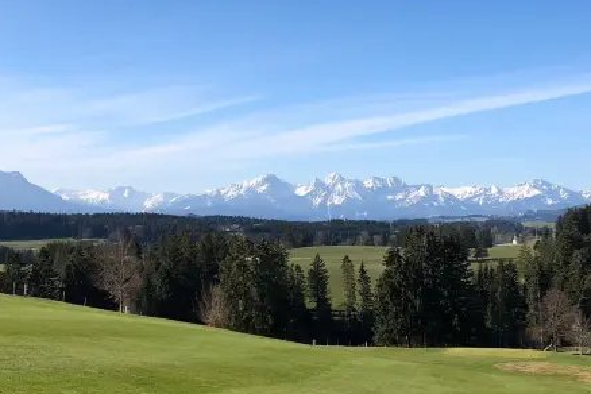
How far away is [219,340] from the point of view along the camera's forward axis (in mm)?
39559

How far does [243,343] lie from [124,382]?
1926cm

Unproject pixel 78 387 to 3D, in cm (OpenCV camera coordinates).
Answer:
(-604, 548, 1940)

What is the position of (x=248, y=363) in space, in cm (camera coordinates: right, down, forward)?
(-199, 756, 2973)

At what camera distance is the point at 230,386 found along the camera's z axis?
76.1 feet

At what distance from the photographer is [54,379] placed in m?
20.0

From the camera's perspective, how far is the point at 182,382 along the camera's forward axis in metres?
22.7

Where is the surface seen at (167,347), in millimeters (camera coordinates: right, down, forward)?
(-5952, 7280, 32192)

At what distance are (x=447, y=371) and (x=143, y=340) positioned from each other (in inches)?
633

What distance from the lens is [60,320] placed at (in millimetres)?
38140

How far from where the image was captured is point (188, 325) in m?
51.5

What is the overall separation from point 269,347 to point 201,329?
10.0 m

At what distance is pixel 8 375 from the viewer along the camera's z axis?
19.6 meters

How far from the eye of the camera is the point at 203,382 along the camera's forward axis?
23243mm

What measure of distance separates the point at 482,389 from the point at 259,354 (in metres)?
11.6

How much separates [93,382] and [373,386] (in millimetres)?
11265

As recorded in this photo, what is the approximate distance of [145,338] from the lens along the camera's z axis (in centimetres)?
3513

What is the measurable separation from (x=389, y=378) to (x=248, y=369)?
21.7ft
